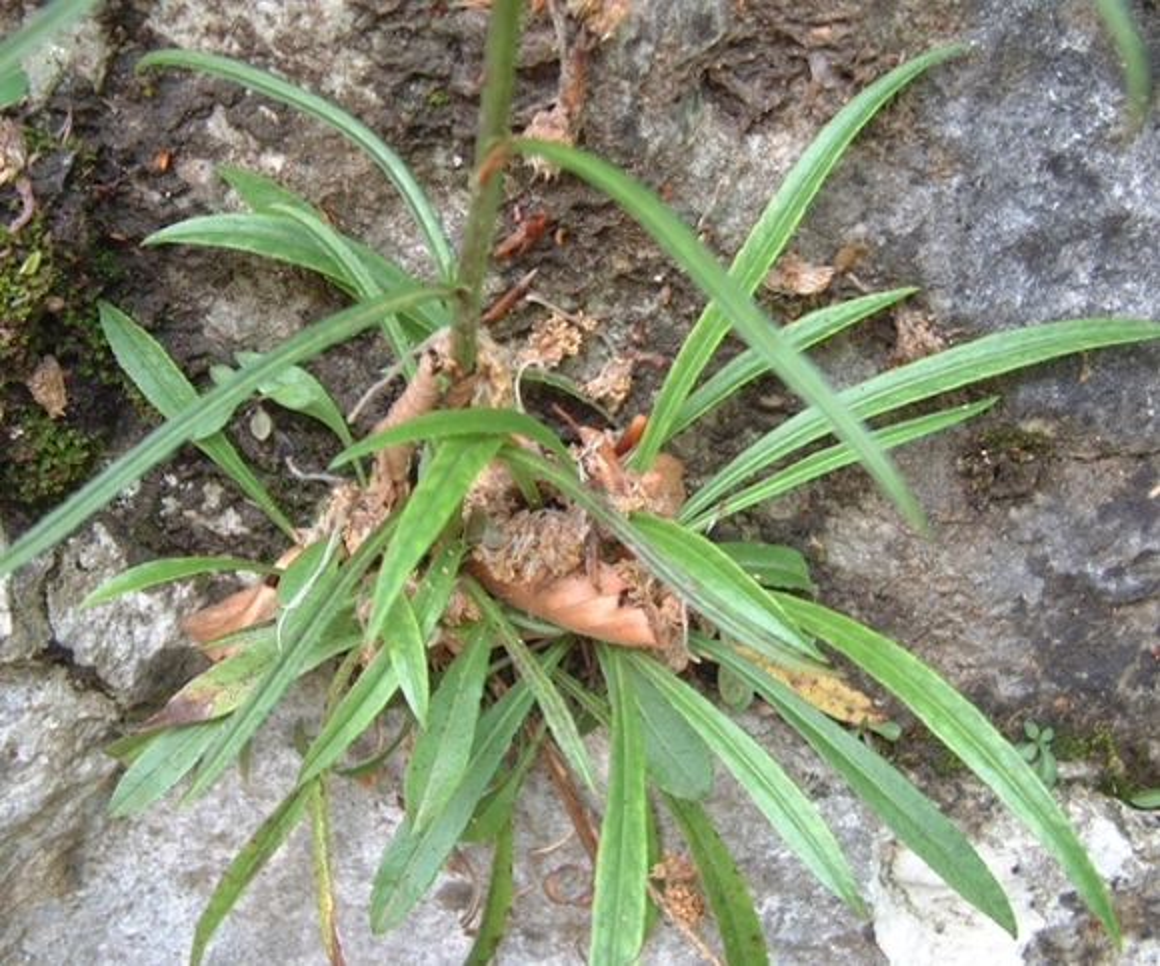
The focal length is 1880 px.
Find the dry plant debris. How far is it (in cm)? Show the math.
Location: (799, 277)
Edge pixels: (767, 275), (833, 279)
Size in pixels = sqrt((833 - 767)^2 + (279 - 275)^2) = 66 px
True size ≈ 1.5 cm
Depth = focal length * true size / size in pixels = 1880 * 1.5 / 66 = 42.7 cm
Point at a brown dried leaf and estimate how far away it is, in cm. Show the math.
Location: (579, 605)
Edge pixels: (469, 569), (651, 625)
Size in pixels = sqrt((651 - 469)^2 + (625 - 569)^2) = 190 px
True size ≈ 4.2 cm
Depth = focal length * true size / size in pixels = 1880 * 4.2 / 190 = 41.6 cm
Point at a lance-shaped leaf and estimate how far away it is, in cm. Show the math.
Location: (967, 745)
Edge pixels: (787, 597), (1119, 941)
Size in pixels = sqrt((1119 - 787)^2 + (941 - 597)^2) = 478 px
True size ≈ 10.1 cm
Depth = focal length * true size / size in pixels = 1880 * 10.1 / 478 = 39.7 cm
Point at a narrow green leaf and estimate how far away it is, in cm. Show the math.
Location: (771, 243)
Edge pixels: (643, 463), (955, 47)
Size in pixels = sqrt((955 - 643)^2 + (463 - 47)^2) = 520 px
True size ≈ 11.2 cm
Depth = focal length * true size / size in pixels = 1880 * 11.2 / 520 = 40.5 cm
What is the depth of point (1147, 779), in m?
0.466
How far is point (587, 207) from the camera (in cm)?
42.2
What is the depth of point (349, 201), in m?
0.424
